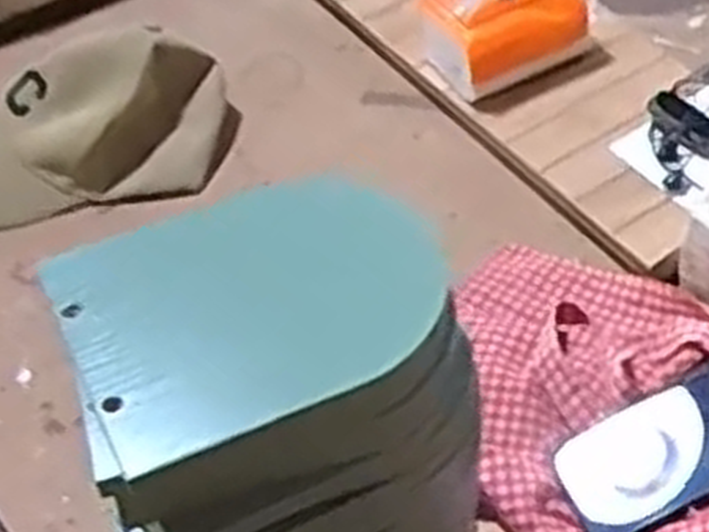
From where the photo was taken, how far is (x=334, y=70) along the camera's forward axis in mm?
1196

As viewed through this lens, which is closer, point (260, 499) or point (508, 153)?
point (260, 499)

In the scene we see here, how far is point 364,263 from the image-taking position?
0.571 m

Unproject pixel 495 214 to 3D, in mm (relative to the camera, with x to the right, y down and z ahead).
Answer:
(118, -43, 1017)

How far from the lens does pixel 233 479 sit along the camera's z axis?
516 mm

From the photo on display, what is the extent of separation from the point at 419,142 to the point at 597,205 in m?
0.192

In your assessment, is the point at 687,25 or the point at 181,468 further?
the point at 687,25

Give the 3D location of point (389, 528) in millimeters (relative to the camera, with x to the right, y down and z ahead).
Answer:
(17, 128, 589)

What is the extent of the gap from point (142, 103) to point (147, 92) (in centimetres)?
1.2

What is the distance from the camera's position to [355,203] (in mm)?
587

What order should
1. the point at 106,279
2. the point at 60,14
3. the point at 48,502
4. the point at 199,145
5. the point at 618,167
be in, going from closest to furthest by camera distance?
the point at 106,279
the point at 48,502
the point at 618,167
the point at 199,145
the point at 60,14

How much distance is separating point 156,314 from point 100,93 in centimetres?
54.7

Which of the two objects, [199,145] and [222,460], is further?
[199,145]

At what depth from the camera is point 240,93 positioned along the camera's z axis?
118.9 cm

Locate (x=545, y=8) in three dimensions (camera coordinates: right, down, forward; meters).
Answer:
(0.163, -0.220, 1.038)

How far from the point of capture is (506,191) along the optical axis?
3.359 ft

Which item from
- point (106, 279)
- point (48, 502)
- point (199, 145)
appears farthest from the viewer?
point (199, 145)

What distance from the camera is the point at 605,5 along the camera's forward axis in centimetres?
118.0

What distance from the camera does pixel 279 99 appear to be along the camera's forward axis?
1.213m

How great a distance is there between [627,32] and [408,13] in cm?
20.5

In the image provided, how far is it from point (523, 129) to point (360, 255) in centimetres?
51.4

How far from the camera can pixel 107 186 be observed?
1.100 m

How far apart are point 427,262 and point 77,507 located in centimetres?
38.4
